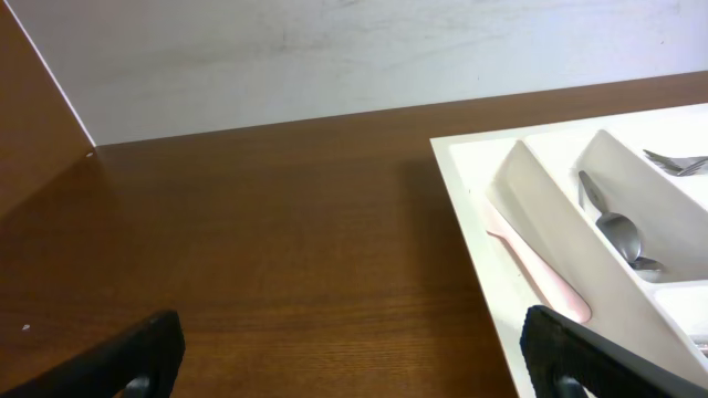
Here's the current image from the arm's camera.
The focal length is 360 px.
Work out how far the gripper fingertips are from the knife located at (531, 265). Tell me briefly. From the fingertips, the distance to the knife located at (531, 265) comes to 254mm.
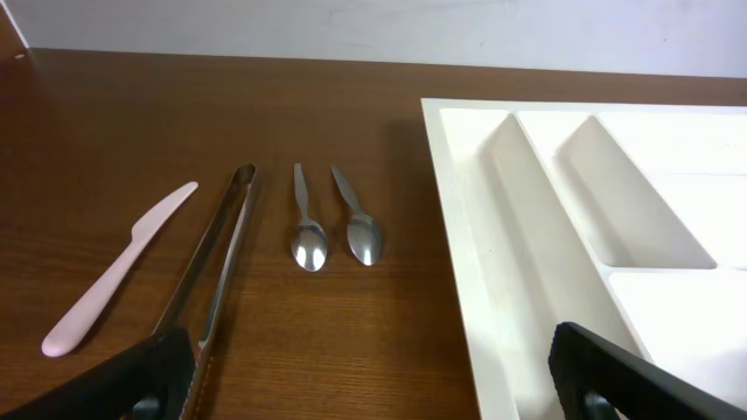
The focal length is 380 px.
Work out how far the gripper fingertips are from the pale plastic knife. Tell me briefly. From the fingertips, the distance to the pale plastic knife comes to 263mm.
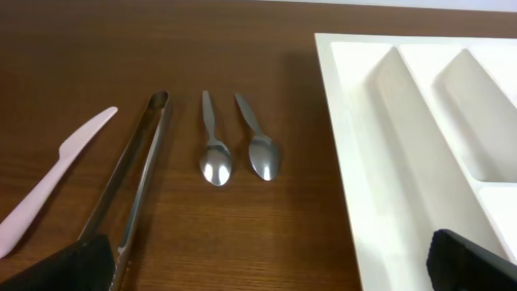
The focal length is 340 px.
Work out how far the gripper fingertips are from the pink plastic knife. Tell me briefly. From the fingertips, the distance to the pink plastic knife comes to 260mm.
